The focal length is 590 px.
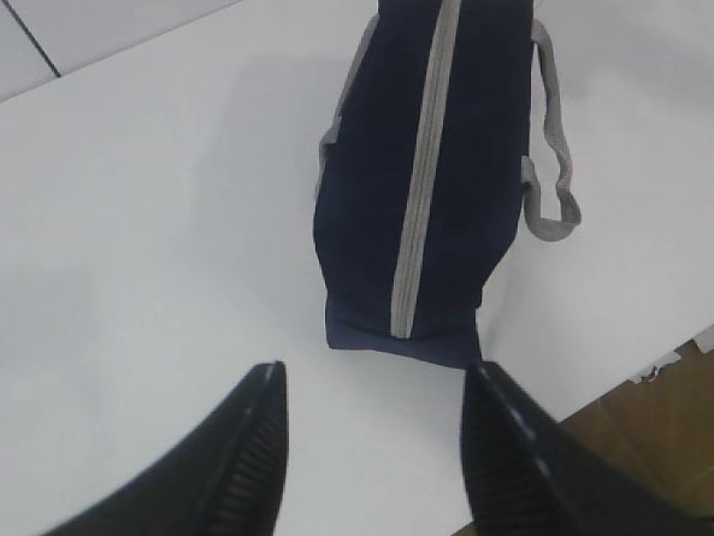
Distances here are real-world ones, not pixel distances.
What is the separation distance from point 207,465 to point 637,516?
0.053 meters

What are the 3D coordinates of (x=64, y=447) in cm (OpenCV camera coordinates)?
(-24.1, 14.8, 50.2)

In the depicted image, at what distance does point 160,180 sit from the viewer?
1.984ft

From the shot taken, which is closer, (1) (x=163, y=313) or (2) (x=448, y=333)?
(2) (x=448, y=333)

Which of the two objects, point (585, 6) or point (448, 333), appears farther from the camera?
point (585, 6)

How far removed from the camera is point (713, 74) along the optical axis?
618mm

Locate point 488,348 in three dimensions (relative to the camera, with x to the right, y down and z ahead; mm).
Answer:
(113, 69, 510)

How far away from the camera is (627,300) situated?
1.714 ft

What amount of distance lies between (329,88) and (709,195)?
0.394m

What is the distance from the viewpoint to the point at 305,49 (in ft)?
2.181

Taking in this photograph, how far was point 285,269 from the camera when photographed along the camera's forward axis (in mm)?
554

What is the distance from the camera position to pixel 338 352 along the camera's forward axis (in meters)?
0.519

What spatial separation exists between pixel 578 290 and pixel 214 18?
507 millimetres

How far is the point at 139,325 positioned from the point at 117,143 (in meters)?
0.208

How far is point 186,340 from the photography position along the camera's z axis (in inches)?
20.98

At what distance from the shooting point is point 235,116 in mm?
633

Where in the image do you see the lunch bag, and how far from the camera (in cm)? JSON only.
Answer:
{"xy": [431, 160], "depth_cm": 35.1}

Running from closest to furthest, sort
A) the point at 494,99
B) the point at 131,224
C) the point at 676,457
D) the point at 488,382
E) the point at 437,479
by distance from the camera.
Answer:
the point at 488,382 < the point at 494,99 < the point at 437,479 < the point at 131,224 < the point at 676,457
